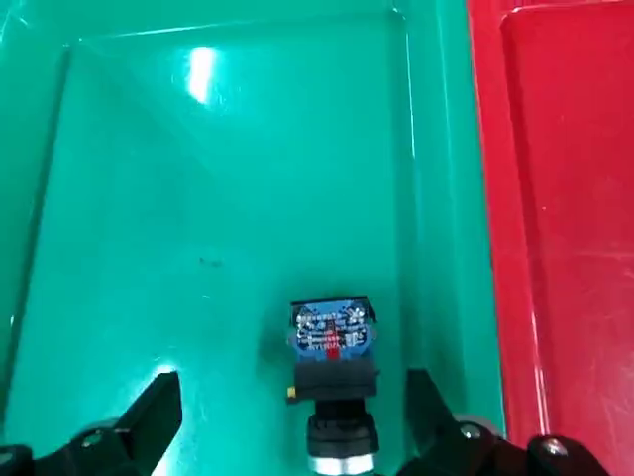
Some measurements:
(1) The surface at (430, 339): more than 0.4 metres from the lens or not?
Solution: No
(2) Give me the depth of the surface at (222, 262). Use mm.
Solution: It's roughly 201 millimetres from the lens.
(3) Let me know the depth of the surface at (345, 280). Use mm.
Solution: The camera is 190 millimetres from the surface at (345, 280).
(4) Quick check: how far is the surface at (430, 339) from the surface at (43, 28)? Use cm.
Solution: It's about 27.9 centimetres.
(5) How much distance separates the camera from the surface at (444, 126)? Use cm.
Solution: Somewhere near 17.6 centimetres.
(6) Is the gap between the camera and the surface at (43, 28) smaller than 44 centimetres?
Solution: Yes
